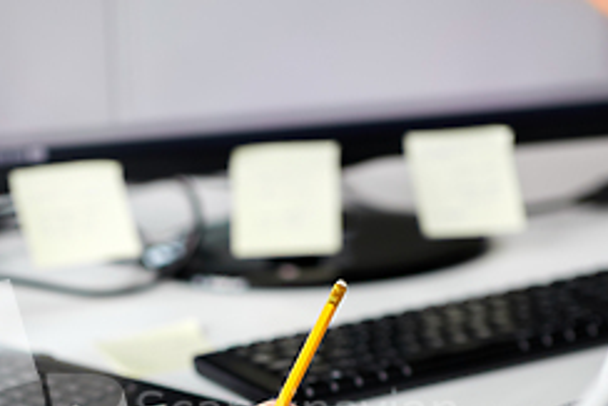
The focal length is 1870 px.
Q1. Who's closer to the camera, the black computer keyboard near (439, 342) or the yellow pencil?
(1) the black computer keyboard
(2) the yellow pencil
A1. (2)

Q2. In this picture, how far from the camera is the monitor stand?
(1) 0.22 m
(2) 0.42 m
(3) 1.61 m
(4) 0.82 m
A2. (3)

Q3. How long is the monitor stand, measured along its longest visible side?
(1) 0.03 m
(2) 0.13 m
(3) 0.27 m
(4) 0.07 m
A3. (3)

